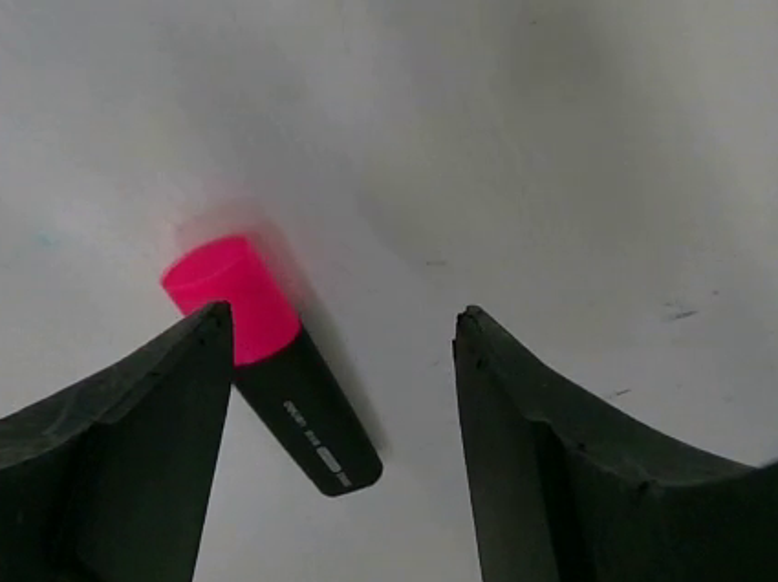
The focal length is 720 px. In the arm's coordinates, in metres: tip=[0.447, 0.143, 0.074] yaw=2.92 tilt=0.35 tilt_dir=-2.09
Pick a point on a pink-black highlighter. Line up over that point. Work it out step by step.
Pink-black highlighter: pixel (271, 368)
Spot straight below the gripper: (328, 200)
Offset right in the image ≈ -0.019 m
Offset up in the image ≈ -0.045 m
Image right, in the arm's axes = (cos(yaw), sin(yaw)) = (cos(2.92), sin(2.92)) = (-0.976, 0.220)
Image up, in the arm's axes = (-sin(yaw), cos(yaw)) = (-0.220, -0.976)
Move = offset right * image right + offset up * image up = -0.019 * (-0.976, 0.220) + (-0.045) * (-0.220, -0.976) = (0.028, 0.040) m
Target = tip + move = (0.447, 0.143) + (0.028, 0.040) = (0.475, 0.183) m
Distance to move = sqrt(0.028^2 + 0.040^2) = 0.049 m
Lined up before the move (within 0.02 m)? 0.049 >= 0.02, so no
